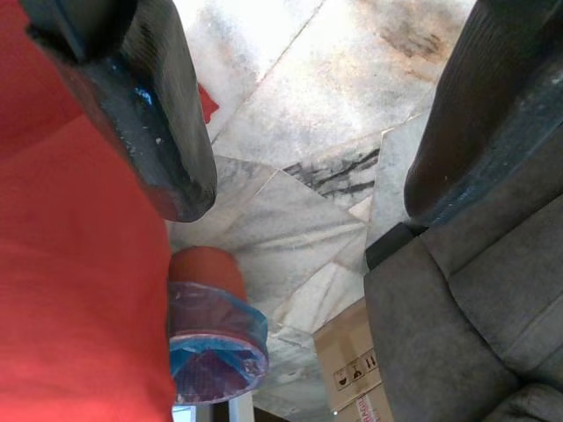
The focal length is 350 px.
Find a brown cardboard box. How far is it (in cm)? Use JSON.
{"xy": [343, 342], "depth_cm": 102.4}
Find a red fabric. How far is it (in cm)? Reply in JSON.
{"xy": [84, 257], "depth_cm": 26.4}
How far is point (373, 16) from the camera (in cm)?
56.8
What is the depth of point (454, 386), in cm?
58.8
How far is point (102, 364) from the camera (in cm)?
24.1
